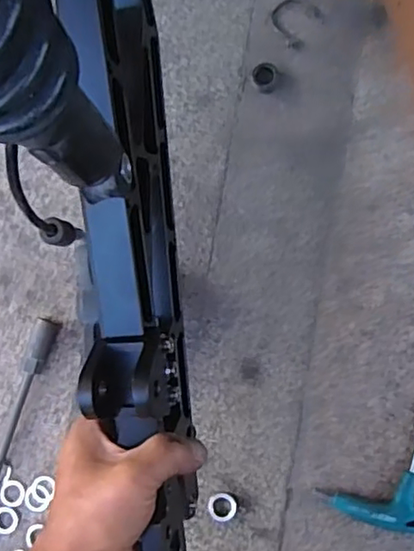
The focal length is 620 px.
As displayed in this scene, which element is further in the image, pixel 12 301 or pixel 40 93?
pixel 12 301

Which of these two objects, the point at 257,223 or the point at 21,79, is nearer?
the point at 21,79

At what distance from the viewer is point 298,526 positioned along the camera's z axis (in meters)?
0.503

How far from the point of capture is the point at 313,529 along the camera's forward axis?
0.500 meters

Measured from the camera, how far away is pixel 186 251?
551mm

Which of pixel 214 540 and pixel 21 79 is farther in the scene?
pixel 214 540

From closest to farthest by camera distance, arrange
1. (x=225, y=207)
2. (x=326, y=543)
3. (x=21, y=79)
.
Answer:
(x=21, y=79) → (x=326, y=543) → (x=225, y=207)

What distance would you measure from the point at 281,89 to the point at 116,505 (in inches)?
15.33

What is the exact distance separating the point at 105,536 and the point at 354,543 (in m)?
0.265

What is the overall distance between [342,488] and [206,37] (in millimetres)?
416

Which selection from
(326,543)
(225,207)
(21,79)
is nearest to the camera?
(21,79)

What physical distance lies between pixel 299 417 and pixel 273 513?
0.273 ft

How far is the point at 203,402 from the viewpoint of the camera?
531mm

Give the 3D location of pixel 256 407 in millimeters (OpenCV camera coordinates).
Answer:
(43, 112, 523)

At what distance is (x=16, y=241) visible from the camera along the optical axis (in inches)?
23.12

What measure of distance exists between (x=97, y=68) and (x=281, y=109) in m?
0.281

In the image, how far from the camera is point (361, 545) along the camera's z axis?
1.625ft

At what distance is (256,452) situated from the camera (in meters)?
0.517

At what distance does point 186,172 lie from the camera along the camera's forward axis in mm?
562

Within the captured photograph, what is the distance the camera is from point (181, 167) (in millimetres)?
562

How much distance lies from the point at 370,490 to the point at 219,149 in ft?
1.053

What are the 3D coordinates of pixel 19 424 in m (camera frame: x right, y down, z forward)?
(-0.168, 0.134, 0.555)

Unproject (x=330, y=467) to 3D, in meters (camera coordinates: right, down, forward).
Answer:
(0.103, 0.160, 0.506)
